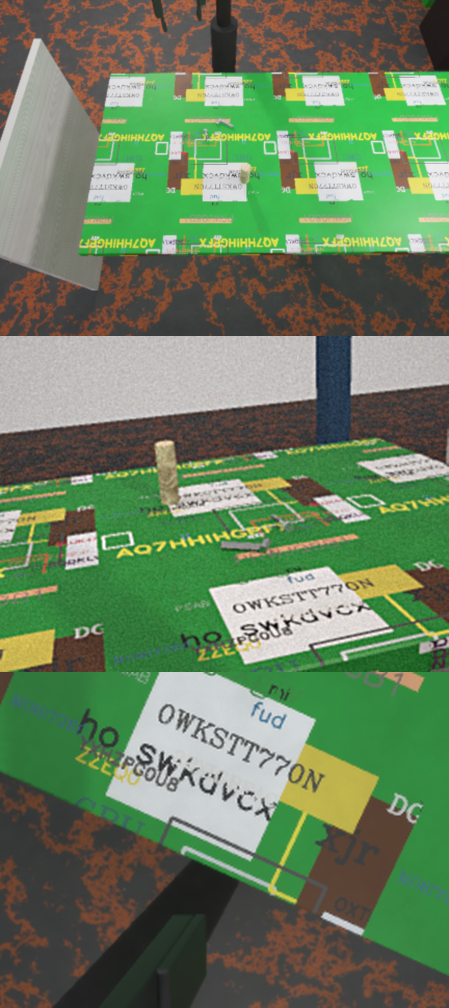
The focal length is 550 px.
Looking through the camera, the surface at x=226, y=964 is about 1.108m away.
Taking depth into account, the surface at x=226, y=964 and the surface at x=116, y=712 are 0.790m apart.
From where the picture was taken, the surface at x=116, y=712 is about 0.392m away.
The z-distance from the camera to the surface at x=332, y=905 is 0.394m.
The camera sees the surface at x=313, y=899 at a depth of 0.396m.
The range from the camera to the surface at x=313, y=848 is 0.388m.
